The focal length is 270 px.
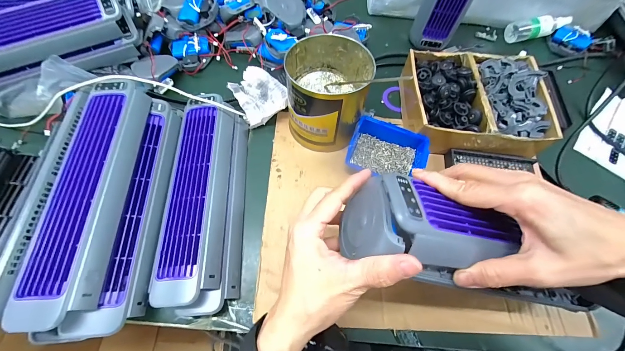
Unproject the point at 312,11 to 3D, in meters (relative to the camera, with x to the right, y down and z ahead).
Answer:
(0.000, -0.330, 0.536)

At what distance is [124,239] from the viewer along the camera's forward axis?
1.015 ft

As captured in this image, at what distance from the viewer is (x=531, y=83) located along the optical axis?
0.419m

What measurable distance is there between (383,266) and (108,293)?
0.963ft

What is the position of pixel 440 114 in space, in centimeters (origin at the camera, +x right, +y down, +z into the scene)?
(19.2, -9.2, 40.1)

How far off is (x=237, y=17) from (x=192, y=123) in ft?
0.836

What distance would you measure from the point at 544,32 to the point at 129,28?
2.615ft

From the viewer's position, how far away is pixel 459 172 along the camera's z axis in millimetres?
248

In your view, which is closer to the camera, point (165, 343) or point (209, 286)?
point (209, 286)

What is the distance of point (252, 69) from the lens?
0.426 metres

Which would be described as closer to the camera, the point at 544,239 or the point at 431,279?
the point at 544,239

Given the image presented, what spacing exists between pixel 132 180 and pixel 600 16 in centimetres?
93.4

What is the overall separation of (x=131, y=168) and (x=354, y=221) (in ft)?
0.939

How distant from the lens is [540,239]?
19.3 cm

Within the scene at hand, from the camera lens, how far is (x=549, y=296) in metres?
0.283

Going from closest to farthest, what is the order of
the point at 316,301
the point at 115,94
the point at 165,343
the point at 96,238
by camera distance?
the point at 316,301 → the point at 96,238 → the point at 115,94 → the point at 165,343

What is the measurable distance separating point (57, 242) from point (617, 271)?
20.08 inches

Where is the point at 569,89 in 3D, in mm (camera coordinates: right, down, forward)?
(508, -170, 527)

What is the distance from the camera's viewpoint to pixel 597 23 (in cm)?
57.7

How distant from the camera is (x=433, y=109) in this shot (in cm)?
40.3

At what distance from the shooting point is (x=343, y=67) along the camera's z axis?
0.425 meters

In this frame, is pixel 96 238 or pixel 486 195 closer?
pixel 486 195

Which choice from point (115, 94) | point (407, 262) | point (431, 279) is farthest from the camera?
point (115, 94)
